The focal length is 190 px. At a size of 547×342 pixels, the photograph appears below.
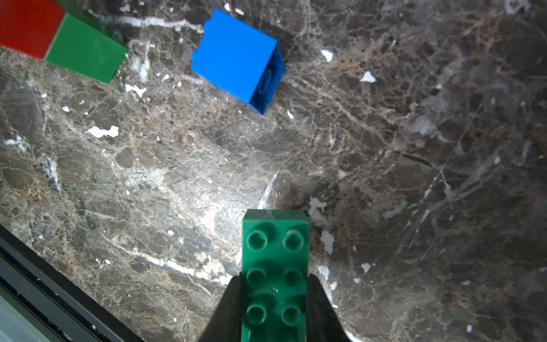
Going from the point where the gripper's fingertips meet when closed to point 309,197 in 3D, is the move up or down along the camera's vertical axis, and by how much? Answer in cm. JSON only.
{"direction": "up", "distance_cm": 3.7}

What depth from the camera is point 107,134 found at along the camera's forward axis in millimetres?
158

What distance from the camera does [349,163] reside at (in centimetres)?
12.3

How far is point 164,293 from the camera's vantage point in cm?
16.0

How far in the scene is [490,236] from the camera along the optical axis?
4.38 inches

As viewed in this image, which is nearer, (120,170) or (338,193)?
(338,193)

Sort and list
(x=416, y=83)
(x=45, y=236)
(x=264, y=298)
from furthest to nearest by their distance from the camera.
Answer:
(x=45, y=236)
(x=416, y=83)
(x=264, y=298)

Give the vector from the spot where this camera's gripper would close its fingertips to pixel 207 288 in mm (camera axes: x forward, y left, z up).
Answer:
(56, 50, -33)

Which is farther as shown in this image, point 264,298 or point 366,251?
point 366,251

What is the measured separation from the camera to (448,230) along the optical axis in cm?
11.5

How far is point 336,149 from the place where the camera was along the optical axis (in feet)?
0.406

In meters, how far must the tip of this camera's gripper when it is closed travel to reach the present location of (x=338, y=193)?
0.067

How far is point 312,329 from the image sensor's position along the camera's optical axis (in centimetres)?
7.3

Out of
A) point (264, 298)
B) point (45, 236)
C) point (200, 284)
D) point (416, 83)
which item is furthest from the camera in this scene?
point (45, 236)

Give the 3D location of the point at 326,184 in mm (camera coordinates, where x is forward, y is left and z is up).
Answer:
(127, -37, -5)

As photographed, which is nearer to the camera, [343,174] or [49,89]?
[343,174]

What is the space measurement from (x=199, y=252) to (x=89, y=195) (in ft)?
0.365

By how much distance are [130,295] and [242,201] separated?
13.3 cm

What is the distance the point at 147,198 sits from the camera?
156 millimetres

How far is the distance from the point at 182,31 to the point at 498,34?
19.0 centimetres

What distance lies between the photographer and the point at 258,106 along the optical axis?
119 mm

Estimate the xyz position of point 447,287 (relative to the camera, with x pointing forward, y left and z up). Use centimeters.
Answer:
(11.8, -10.9, -6.4)

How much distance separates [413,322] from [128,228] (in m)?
0.221

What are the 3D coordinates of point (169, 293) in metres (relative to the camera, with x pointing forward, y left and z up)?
(0.159, 0.084, -0.091)

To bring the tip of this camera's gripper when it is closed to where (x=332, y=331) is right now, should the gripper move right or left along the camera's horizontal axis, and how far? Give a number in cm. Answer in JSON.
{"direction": "right", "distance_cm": 2.0}

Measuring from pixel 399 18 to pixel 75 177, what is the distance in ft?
0.881
